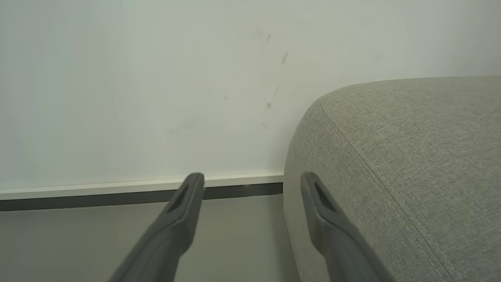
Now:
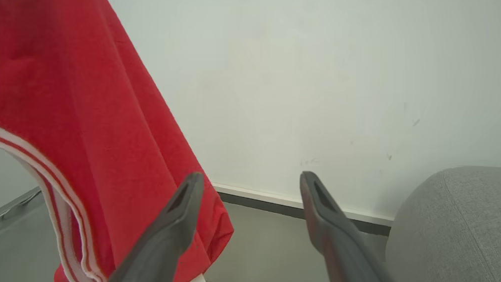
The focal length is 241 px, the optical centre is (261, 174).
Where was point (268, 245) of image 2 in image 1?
hidden
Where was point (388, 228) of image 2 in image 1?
[281, 184]
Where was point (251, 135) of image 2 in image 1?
[85, 101]
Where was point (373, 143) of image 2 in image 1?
[243, 86]
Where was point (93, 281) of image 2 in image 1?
out of view
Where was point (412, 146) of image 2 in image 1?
[286, 83]
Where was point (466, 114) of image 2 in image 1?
[333, 33]
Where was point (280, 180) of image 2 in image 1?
[148, 158]
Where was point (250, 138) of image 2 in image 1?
[84, 107]
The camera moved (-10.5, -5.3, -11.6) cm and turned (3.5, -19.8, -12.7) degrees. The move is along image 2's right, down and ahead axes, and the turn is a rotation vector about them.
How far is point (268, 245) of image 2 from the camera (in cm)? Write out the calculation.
In image 1: hidden, so can't triangulate
Depth by eye ~ 68.3 cm
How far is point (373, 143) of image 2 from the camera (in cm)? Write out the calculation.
In image 1: (243, 86)
Lens distortion: small
Corrected for the turn = (243, 86) rotated by (-3.5, 19.8, 12.7) degrees = (346, 106)
Disparity in y = 106 - 143 = -37 px
Pixels from centre = 106 - 174 = -68 px
Depth = (focal length * move down - pixels from centre * move ahead) / disparity = (241 * (-5.3) - (-68) * (-11.6)) / (-37) = (-1277.3 - 788.8) / (-37) = -2066.1 / (-37) = 55.8 cm
